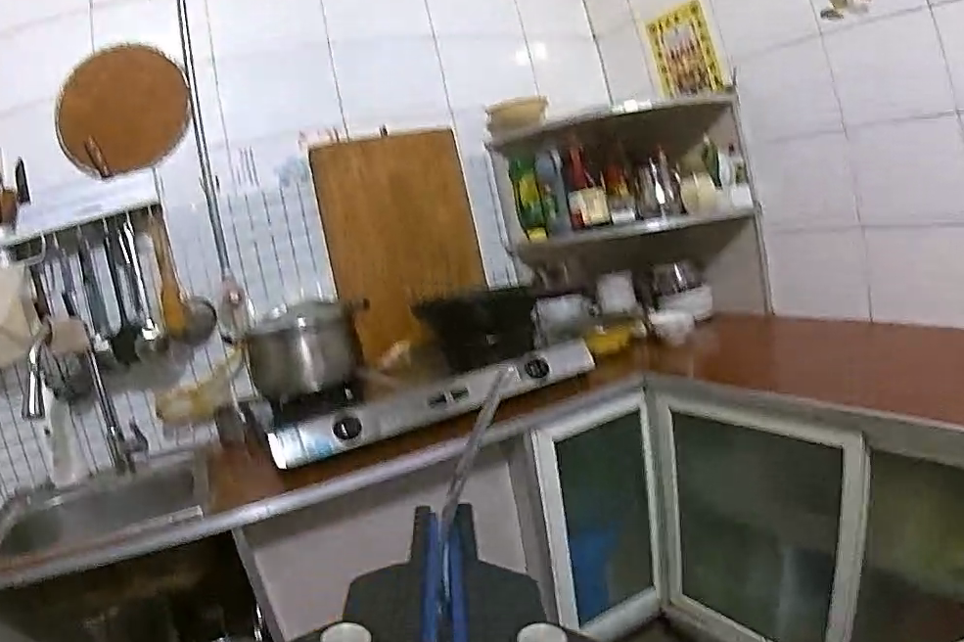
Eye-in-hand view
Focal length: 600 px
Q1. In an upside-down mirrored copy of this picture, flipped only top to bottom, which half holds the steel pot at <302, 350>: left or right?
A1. Left

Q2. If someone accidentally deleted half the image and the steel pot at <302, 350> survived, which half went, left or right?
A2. Right

